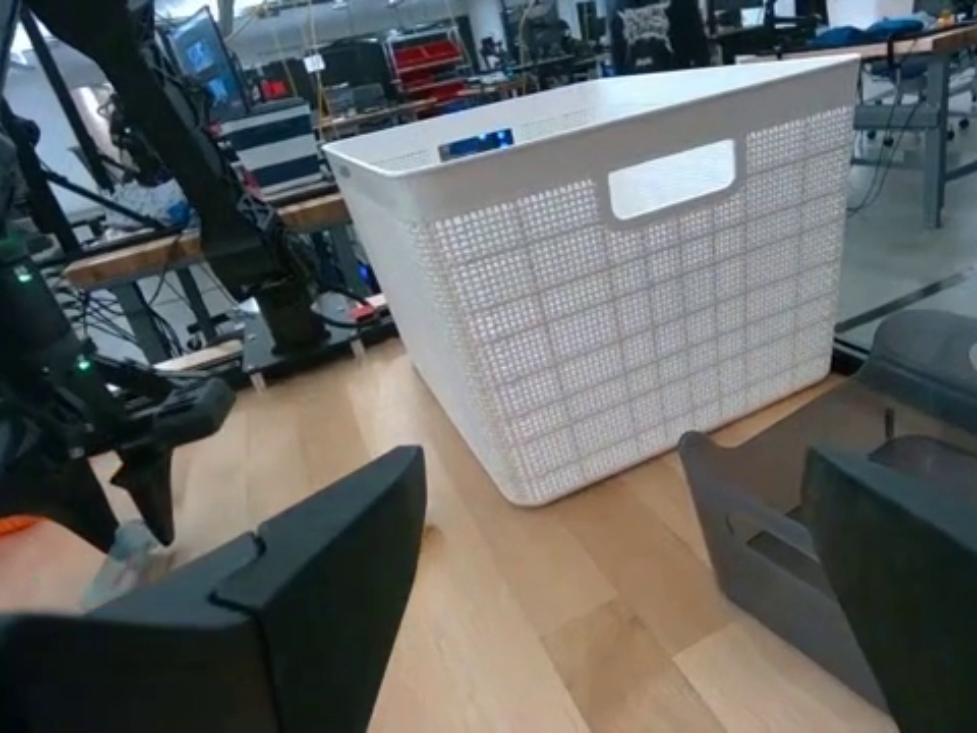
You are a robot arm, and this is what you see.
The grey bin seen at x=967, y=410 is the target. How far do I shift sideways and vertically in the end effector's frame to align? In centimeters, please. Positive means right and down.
23.3, 10.9
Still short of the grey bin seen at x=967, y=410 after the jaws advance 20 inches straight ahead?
No
